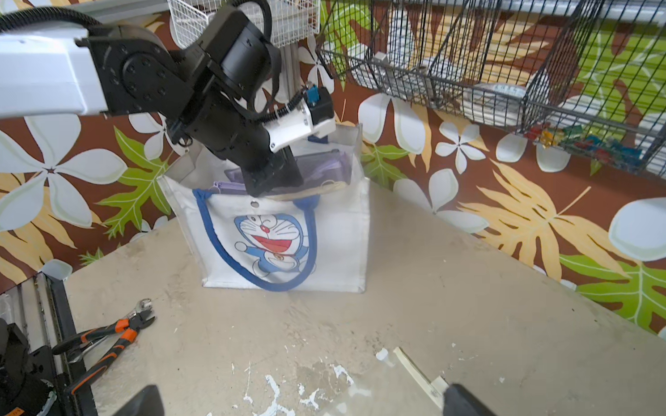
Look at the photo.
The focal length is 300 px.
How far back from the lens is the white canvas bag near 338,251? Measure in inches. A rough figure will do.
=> 20 inches
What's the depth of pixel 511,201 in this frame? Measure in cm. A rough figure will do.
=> 60 centimeters
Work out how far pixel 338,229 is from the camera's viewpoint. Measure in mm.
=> 464 millimeters
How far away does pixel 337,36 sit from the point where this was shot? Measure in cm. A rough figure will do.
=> 70 centimeters
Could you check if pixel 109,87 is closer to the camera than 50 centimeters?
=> yes
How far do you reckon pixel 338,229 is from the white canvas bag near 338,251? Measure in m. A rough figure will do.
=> 0.05 meters
